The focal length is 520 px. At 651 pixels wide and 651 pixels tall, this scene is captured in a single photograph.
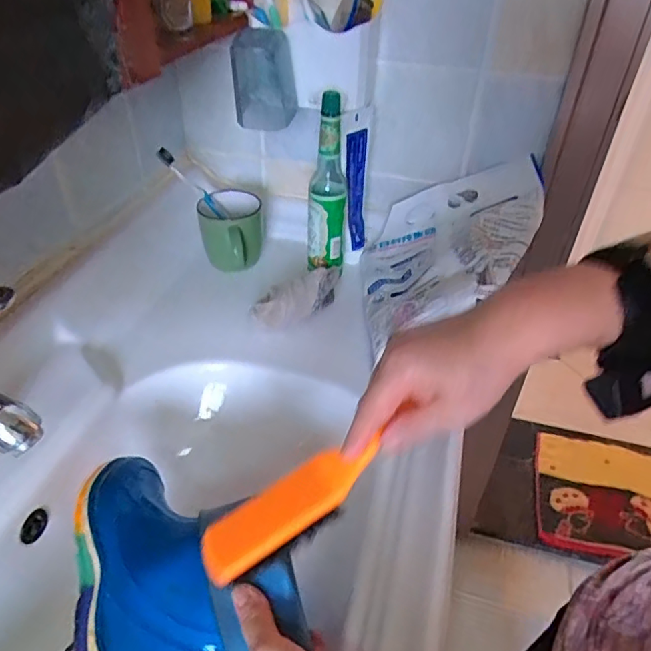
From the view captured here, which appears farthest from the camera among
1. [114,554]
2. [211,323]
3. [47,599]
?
[211,323]

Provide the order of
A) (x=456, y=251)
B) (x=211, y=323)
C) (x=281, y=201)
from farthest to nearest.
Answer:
(x=281, y=201), (x=211, y=323), (x=456, y=251)

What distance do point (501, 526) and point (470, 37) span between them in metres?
1.079

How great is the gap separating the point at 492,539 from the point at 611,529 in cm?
29.1

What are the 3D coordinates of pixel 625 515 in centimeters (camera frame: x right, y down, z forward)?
(74.4, 47.0, 129.9)

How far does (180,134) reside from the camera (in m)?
0.791

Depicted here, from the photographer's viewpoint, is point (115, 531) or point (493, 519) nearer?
point (115, 531)

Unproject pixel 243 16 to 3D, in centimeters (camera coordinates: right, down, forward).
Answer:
(-9.8, -37.1, 62.9)

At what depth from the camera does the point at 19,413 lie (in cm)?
34.5

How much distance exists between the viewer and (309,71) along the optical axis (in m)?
0.637

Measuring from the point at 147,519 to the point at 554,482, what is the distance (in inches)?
48.19

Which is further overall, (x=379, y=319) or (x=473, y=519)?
(x=473, y=519)

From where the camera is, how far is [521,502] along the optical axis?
4.237 feet

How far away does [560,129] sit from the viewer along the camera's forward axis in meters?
0.965

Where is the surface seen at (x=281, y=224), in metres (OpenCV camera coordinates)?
(-0.068, -0.156, 0.812)

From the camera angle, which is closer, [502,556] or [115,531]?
[115,531]

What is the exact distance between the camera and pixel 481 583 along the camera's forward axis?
3.897ft

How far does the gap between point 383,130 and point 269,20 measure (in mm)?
197

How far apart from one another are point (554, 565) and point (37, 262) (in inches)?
49.44

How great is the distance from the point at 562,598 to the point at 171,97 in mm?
1282

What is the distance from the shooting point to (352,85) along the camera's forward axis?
25.00 inches

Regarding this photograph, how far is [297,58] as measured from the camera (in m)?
0.628

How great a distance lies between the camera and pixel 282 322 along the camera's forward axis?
0.615m
